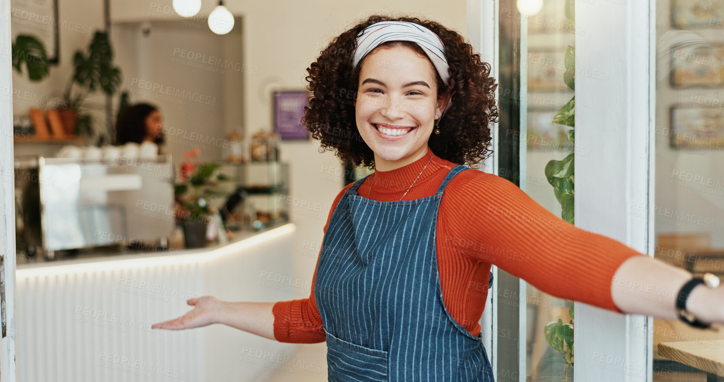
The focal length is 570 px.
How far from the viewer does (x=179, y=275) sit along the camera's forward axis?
2797mm

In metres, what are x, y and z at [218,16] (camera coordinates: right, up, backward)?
(-1.01, 1.23, -4.02)

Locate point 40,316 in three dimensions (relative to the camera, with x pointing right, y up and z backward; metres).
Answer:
(-1.40, -0.55, -2.47)

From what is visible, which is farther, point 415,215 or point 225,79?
point 225,79

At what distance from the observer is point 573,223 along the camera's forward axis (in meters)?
1.13

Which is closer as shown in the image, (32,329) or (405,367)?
(405,367)

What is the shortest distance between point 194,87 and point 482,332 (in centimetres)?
595

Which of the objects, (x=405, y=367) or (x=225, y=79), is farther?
(x=225, y=79)

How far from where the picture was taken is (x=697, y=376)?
2.85 feet

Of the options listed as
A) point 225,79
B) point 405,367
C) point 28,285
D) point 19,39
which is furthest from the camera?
point 225,79

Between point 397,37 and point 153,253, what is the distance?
6.84 feet

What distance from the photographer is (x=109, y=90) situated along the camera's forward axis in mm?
5445

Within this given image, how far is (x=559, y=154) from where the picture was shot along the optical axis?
1.19 m

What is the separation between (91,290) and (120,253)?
0.22m

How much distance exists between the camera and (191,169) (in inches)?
124

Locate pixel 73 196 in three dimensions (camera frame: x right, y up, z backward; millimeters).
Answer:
(-1324, -27, -2621)

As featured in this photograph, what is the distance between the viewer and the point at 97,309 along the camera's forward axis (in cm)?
260

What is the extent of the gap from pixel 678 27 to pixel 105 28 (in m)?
6.19

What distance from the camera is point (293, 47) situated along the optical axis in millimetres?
5496

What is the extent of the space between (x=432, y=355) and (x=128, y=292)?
2.03 meters

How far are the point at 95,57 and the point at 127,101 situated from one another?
1.81ft

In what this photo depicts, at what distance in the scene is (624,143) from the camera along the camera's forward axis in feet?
3.03

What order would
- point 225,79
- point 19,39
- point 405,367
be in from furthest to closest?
point 225,79 > point 19,39 > point 405,367
